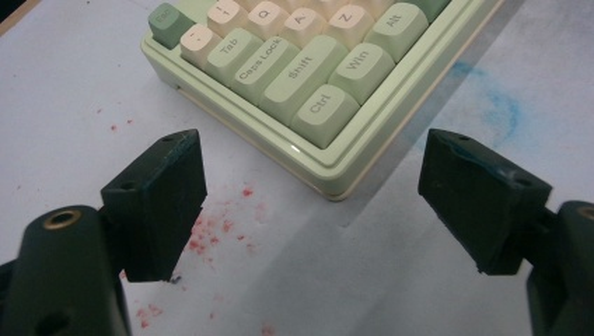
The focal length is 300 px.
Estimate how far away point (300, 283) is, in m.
0.117
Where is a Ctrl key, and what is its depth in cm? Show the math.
Position in the image: (322, 116)
Edges: (305, 138), (343, 91)
Span in pixels = sqrt((343 - 305)**2 + (138 - 91)**2) = 60 px
Actual span ~ 2.2 cm
Depth = focal length * actual span / span in pixels = 300 * 2.2 / 60 = 11.0 cm
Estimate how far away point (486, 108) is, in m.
0.124
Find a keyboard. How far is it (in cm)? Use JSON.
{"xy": [314, 73], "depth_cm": 12.0}
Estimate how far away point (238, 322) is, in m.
0.117
